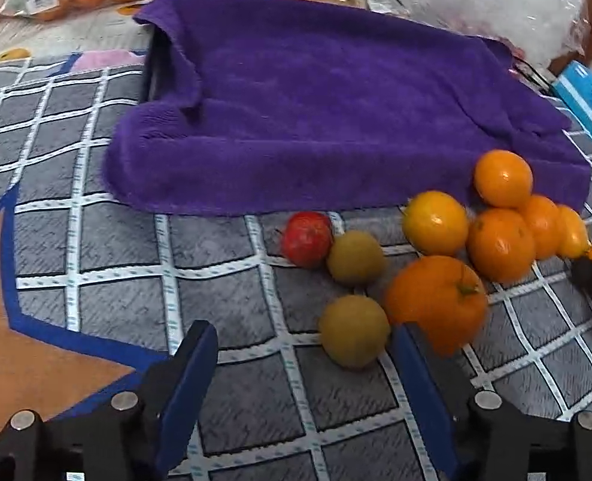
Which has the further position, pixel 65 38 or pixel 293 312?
pixel 65 38

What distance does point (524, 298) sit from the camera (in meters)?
0.179

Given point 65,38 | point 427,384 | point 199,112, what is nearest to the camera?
point 427,384

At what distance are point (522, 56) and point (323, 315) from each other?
487 mm

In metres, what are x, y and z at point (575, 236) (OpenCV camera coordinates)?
(0.181, -0.002, 0.189)

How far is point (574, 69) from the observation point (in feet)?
1.118

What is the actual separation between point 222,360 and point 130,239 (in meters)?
0.065

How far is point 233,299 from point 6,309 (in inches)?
3.89

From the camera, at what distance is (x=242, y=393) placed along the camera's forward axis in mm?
121

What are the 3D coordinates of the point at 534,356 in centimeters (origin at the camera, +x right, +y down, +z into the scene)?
(12.4, 6.1, 15.6)

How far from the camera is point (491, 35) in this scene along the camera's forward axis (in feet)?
1.213

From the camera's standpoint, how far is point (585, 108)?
1.114 feet

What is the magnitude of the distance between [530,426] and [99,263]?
15.7 centimetres

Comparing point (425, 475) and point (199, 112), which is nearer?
point (425, 475)

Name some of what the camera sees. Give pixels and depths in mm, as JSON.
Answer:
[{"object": "stemmed orange", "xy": [436, 301], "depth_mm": 130}, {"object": "red fruit", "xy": [307, 238], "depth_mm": 152}, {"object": "purple towel", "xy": [330, 106], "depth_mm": 234}, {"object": "yellow-green fruit", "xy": [352, 331], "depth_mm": 130}]

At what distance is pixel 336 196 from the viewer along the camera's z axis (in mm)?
174

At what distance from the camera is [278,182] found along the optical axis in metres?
0.160

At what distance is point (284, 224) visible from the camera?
17.0 centimetres
